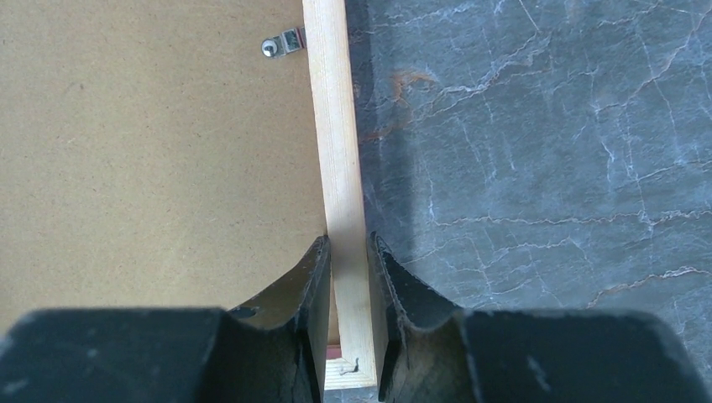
Estimate the real-world distance between the spot at pixel 644,104 and the spot at pixel 367,88. Give it in centimetres. roughly 11.7 centimetres
If I'm looking through this camera, how far away is the spot at pixel 506,148? Give it in centimetres. roughly 15.5 centimetres
Taking 8.2 centimetres as the threshold, is the spot at pixel 121,86 beyond it from the camera? Answer yes or no. yes
What is the true 3D distance from the spot at pixel 291,84 to the spot at pixel 691,163? Give it in centimetres. roughly 17.4 centimetres
I'd like the distance from the camera to the spot at pixel 367,88. Give it in centimetres. roughly 15.2 centimetres
how far the spot at pixel 289,18 from the spot at pixel 506,148
Give it in centimetres. roughly 10.6 centimetres
